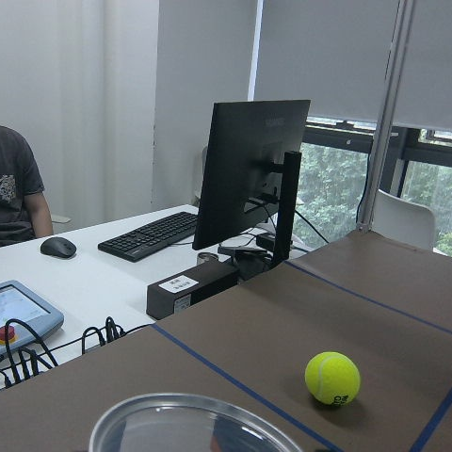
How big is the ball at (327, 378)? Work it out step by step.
Actual size ~ 6.7 cm
Edge pixels: (305, 378), (360, 378)
Size in pixels = 360 - 305 = 55 px
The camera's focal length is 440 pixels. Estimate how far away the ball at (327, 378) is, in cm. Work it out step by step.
Distance = focal length * actual size / size in pixels = 440 * 6.7 / 55 = 53.6 cm
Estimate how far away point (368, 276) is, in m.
0.951
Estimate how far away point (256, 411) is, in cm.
55.9
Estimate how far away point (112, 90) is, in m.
2.383
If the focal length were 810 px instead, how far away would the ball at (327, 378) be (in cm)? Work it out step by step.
Distance = focal length * actual size / size in pixels = 810 * 6.7 / 55 = 98.7 cm
